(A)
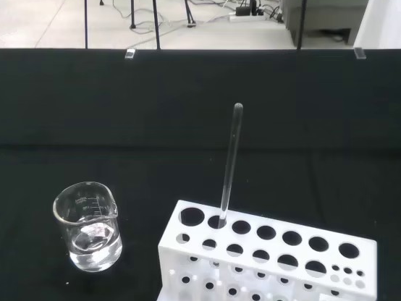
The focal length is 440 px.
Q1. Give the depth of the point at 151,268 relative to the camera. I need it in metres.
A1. Close to 0.562 meters.

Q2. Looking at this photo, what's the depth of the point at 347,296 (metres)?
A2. 0.442 meters, roughly.

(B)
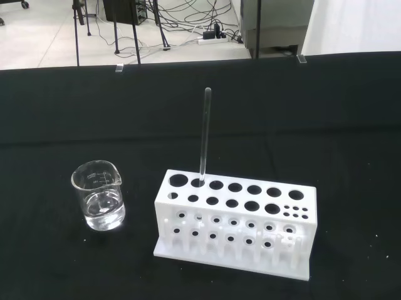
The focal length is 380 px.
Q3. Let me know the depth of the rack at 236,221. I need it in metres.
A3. It's 0.557 meters away.

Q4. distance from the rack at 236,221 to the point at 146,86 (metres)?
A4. 0.528 meters or so.

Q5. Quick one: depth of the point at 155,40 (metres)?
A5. Its depth is about 2.935 meters.

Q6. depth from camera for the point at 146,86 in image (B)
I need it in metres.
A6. Roughly 0.971 meters.

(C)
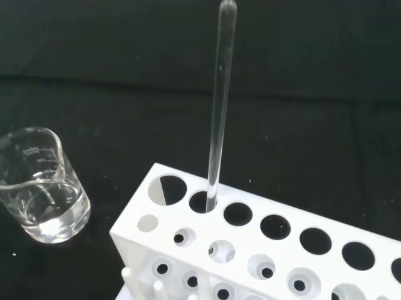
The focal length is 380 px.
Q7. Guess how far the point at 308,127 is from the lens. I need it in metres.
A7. 0.458 meters from the camera.

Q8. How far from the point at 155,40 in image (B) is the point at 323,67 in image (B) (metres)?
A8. It comes to 2.127 meters.

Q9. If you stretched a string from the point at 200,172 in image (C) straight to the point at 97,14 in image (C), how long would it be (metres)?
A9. I get 0.384 meters.

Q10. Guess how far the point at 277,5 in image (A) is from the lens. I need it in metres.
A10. Maybe 2.921 meters.

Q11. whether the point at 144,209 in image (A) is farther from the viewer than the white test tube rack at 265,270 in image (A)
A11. Yes.

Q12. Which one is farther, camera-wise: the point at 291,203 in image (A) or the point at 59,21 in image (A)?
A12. The point at 59,21 in image (A) is deeper.

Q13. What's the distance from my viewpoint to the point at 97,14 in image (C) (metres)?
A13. Around 0.651 meters.

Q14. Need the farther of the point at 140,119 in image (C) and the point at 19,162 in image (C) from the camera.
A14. The point at 140,119 in image (C) is further.

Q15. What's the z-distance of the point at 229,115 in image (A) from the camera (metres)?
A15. The point at 229,115 in image (A) sits about 0.803 meters away.

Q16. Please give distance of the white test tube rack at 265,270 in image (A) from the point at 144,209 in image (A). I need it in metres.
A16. Roughly 0.237 meters.

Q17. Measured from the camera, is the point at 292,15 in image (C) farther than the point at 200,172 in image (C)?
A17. Yes.

